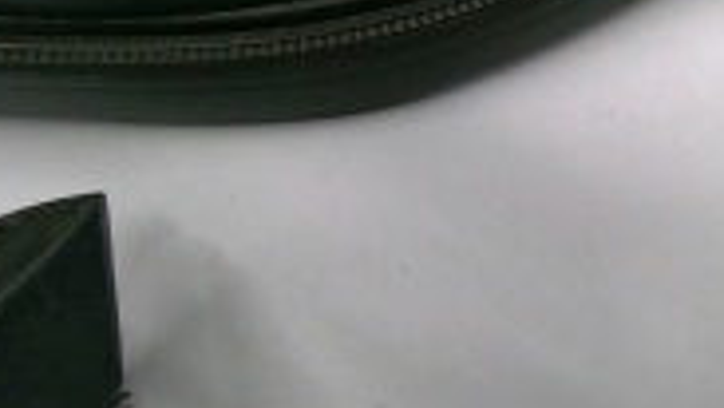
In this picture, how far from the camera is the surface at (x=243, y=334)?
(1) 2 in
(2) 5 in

2

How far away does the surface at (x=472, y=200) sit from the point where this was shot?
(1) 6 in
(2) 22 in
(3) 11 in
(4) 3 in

1

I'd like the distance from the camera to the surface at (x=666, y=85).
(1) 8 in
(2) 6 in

2

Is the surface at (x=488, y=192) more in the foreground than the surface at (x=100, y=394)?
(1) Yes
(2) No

2

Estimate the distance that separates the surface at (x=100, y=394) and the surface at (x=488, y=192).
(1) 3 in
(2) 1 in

1

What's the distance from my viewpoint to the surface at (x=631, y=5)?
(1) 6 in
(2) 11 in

1

